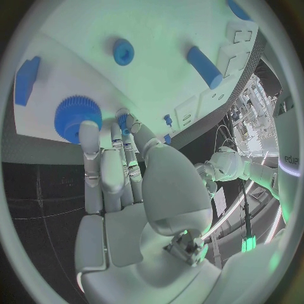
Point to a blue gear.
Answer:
(77,115)

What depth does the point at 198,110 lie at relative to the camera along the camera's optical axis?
19.8cm

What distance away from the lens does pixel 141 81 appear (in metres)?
0.08

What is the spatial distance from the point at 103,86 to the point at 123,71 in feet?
0.09

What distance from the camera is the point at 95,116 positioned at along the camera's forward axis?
7.3 cm

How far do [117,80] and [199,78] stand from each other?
130 millimetres

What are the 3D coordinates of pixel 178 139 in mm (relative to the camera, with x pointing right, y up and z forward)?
(139, 49, 389)

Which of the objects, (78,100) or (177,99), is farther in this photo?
(177,99)

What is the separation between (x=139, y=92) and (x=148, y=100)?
24mm

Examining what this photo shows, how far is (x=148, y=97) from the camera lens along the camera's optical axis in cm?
10.7

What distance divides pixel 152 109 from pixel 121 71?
0.08m

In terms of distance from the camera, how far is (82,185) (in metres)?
0.56

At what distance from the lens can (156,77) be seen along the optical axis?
3.30 inches

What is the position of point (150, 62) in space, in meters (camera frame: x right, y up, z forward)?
(0.001, 0.070, 0.066)

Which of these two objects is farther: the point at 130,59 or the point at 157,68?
the point at 157,68

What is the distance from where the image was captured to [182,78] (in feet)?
0.32

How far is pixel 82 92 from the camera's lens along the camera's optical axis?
0.06m

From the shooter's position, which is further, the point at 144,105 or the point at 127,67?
the point at 144,105
